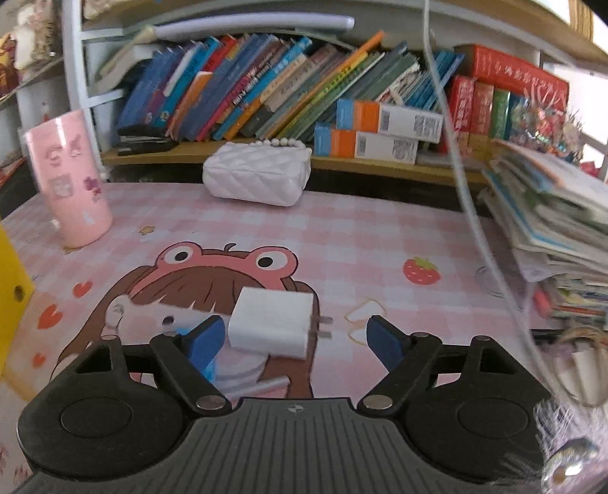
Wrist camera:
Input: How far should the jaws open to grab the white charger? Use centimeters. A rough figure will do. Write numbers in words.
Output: five centimetres
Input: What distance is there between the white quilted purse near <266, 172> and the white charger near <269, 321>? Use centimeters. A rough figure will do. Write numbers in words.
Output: nineteen centimetres
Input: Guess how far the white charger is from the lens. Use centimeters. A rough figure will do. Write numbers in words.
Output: eighteen centimetres
